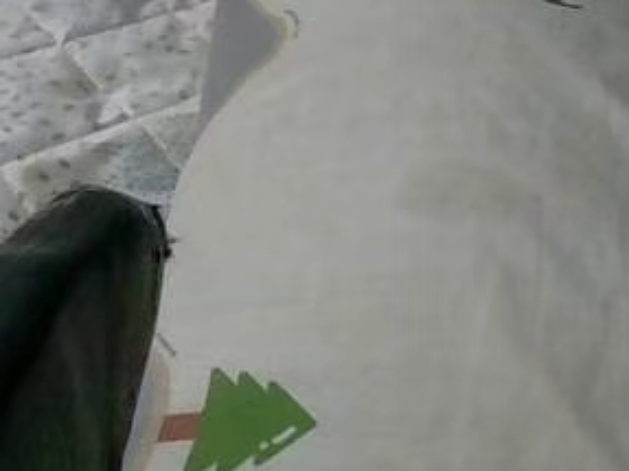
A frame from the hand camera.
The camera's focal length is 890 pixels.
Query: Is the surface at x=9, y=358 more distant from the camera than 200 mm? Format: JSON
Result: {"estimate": false}
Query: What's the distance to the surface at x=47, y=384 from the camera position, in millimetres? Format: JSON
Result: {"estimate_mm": 72}
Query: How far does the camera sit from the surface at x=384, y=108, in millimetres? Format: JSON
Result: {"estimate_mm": 393}
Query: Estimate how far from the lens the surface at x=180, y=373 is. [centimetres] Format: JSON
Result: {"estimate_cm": 35.1}
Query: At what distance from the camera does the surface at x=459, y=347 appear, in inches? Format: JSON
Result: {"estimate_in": 12.4}
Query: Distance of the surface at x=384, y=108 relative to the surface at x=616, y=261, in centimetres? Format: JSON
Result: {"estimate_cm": 12.4}
